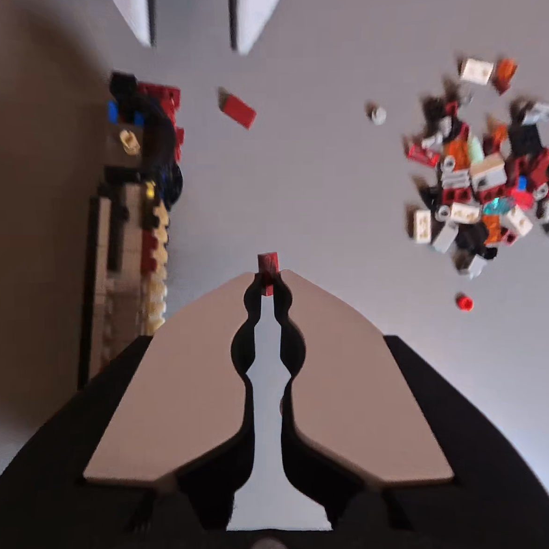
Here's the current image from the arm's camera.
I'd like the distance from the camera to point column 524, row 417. 217 millimeters
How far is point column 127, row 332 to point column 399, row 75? 196 millimeters
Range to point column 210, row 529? 185 millimeters
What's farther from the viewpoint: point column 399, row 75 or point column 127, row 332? point column 399, row 75
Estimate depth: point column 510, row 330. 218 millimeters
